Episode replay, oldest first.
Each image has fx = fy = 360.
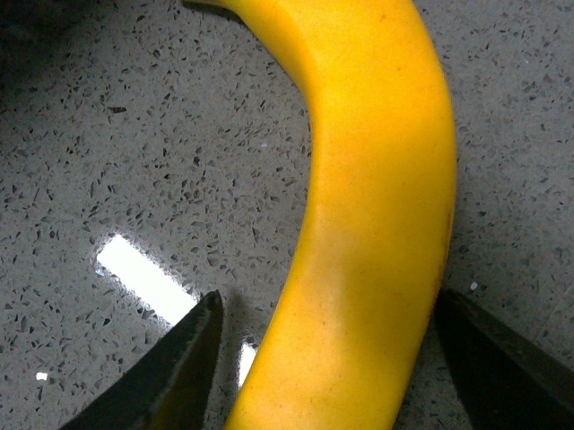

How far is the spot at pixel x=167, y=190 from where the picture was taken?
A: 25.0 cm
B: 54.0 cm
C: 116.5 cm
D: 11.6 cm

D: 11.6 cm

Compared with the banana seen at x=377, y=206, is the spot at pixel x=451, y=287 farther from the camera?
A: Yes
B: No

A: Yes

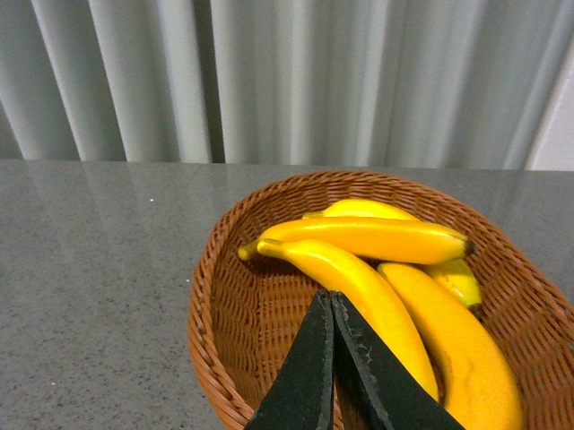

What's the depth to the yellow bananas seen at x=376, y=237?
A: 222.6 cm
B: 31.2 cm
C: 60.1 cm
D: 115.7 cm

B: 31.2 cm

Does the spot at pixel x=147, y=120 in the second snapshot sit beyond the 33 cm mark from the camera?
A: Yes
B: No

A: Yes

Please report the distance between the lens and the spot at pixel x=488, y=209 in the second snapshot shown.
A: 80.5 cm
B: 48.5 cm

B: 48.5 cm

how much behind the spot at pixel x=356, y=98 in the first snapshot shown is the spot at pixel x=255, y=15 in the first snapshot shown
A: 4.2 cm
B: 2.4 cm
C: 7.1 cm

B: 2.4 cm

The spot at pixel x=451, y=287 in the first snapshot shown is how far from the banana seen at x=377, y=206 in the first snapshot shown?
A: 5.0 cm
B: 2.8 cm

A: 5.0 cm

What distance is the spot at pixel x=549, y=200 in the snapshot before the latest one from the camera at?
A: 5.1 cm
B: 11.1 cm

B: 11.1 cm

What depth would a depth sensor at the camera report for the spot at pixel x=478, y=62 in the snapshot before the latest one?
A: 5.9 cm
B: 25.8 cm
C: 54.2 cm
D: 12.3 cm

D: 12.3 cm

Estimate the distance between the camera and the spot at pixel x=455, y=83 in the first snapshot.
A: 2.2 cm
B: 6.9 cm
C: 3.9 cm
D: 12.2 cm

D: 12.2 cm

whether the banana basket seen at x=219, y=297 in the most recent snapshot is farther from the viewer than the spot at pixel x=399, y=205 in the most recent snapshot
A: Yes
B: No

B: No

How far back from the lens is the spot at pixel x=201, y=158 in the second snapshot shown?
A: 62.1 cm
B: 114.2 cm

A: 62.1 cm

